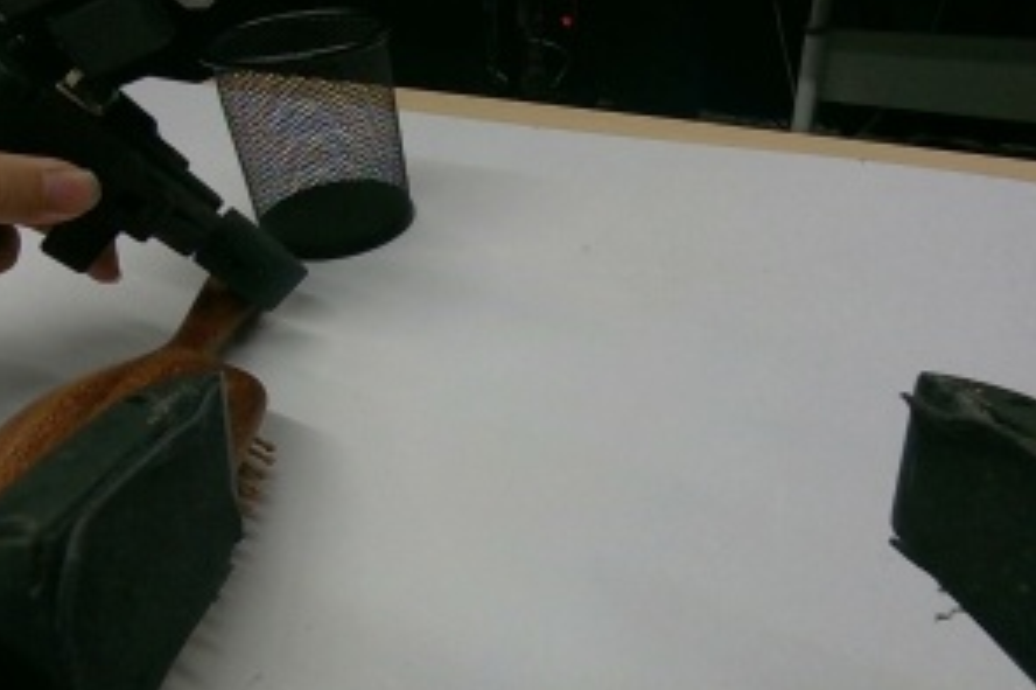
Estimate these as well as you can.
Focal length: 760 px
Quick check: is the cup narrow enough for fingers that open to 10 cm?
=> Yes
For the brush handle seen at (x=222, y=313) to reach the location of the cup seen at (x=302, y=71), what distances along the camera's left/right, up/down and forward/back are needed?
=> Right 3.0 cm; up 10.4 cm; forward 1.2 cm
